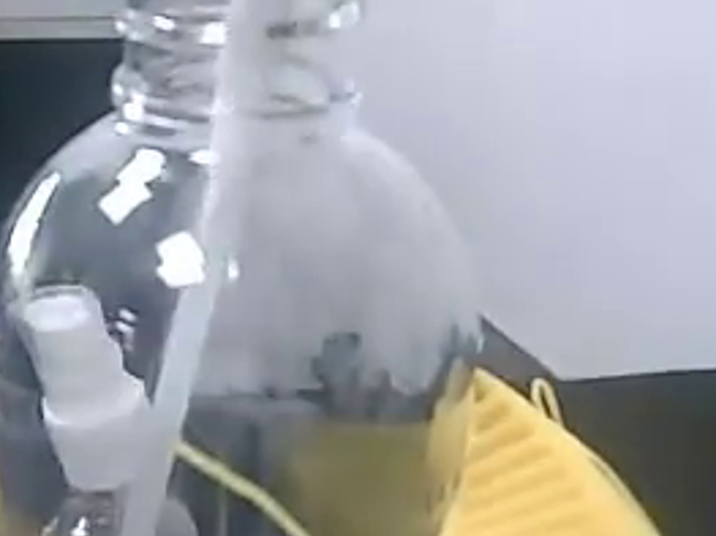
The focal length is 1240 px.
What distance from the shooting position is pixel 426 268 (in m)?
0.110

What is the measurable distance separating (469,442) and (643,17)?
1.115 m

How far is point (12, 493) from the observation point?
11.1 cm

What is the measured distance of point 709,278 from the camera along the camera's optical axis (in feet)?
3.732

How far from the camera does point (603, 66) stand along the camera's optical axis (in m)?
1.237

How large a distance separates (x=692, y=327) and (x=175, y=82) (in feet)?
3.641

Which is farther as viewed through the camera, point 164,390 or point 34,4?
point 34,4

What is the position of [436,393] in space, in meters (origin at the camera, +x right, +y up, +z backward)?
(0.007, -0.011, -0.111)

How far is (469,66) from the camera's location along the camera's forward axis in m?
1.471

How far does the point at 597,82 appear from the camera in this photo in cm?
125.0

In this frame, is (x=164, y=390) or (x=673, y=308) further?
(x=673, y=308)

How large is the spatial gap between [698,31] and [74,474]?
3.533 ft

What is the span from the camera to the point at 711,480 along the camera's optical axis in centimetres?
51.8

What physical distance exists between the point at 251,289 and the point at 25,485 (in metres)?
0.029

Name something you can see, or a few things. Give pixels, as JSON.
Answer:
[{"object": "clear bottle", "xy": [216, 270]}]

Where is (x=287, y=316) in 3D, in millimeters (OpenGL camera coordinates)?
(-6, -4, -102)

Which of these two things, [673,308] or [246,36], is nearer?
[246,36]

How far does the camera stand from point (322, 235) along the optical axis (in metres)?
0.102
